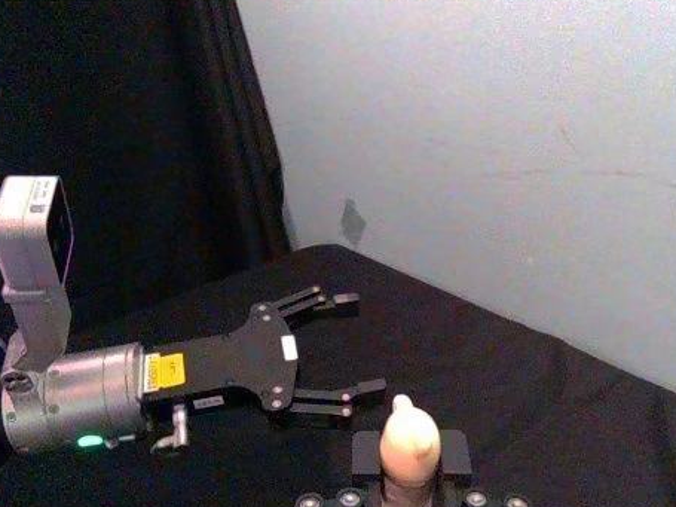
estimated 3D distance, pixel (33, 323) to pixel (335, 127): 55.3 centimeters
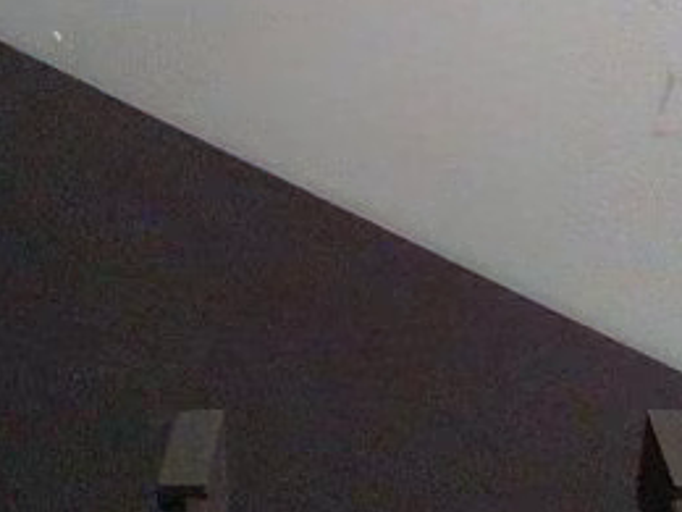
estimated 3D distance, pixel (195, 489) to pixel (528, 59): 29.3 centimeters
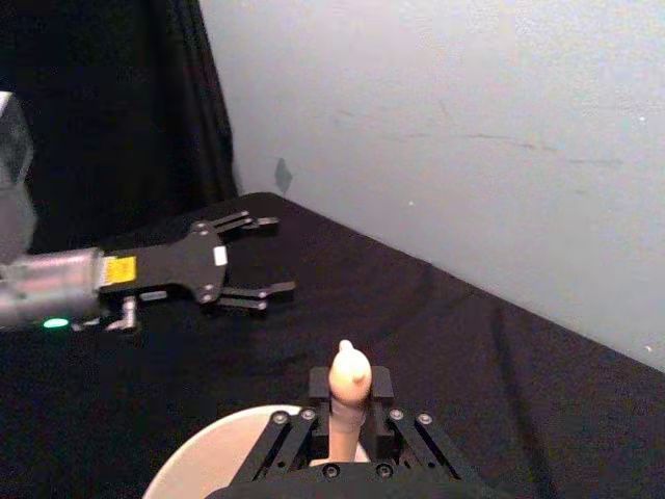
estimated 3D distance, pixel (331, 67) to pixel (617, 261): 42.2 centimeters
